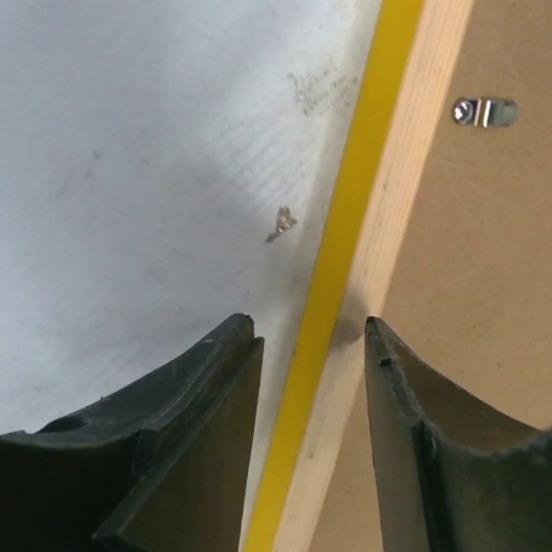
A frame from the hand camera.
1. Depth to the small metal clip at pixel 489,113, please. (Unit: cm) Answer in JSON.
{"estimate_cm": 15}
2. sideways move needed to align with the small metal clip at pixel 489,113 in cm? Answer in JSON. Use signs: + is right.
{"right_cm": 5}
